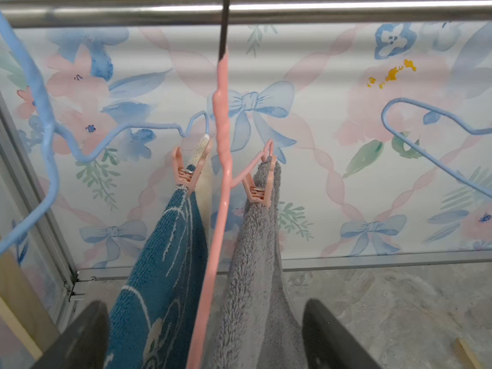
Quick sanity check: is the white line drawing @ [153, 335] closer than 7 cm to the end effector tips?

No.

